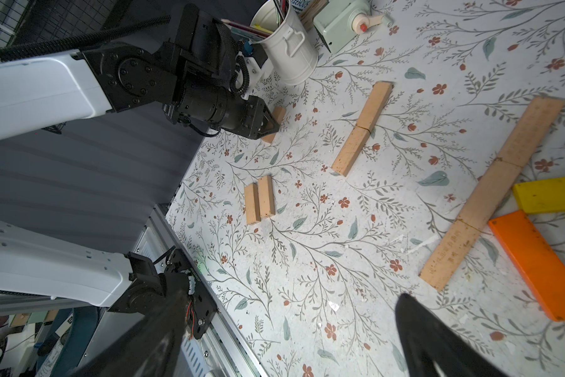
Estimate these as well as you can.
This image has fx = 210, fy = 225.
In the wrist camera image, what side-to-side and up-down translation aligns the tool tip with the white cup near column 287, row 49?
a: left 0.012 m, down 0.121 m
b: left 0.012 m, up 0.121 m
b
Should the jaws be shifted right to match up with the orange block near column 541, row 267?
a: No
b: Yes
b
Let me know the depth of the orange block near column 541, row 267.
a: 0.101 m
b: 0.197 m
b
If we only count the gripper's forward direction, how far is the white cup near column 287, row 49 from the fingertips?
a: 0.737 m
b: 0.374 m
b
